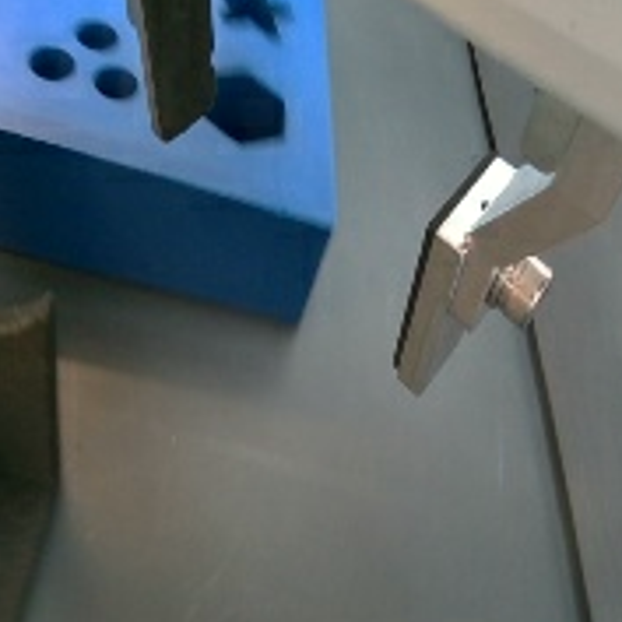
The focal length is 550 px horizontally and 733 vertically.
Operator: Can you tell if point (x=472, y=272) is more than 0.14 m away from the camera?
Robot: No
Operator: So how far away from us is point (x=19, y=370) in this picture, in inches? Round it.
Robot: 6 in from the camera.
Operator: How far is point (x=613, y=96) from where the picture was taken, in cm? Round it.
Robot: Around 7 cm.
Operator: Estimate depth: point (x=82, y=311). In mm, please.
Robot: Roughly 224 mm.
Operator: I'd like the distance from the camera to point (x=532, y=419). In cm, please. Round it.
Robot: Maybe 28 cm.
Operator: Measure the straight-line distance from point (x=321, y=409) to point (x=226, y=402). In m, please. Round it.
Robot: Somewhere around 0.04 m.
